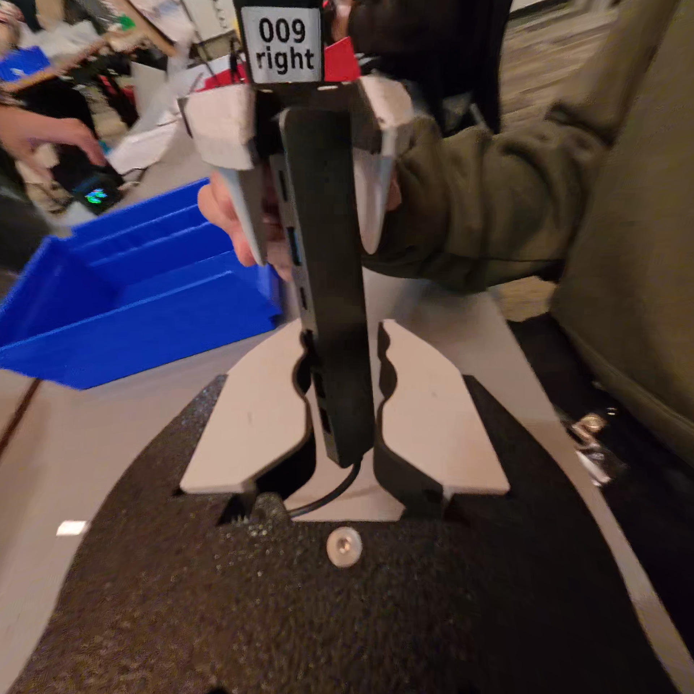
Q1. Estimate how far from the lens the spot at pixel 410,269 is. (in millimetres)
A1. 270 mm

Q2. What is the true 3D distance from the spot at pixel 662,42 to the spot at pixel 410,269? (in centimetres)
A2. 20 cm

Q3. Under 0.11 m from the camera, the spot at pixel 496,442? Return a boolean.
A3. True

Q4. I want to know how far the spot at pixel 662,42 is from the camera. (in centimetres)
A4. 18 cm

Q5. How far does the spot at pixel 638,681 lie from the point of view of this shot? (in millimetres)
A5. 39 mm

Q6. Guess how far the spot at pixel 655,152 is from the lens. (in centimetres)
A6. 18 cm

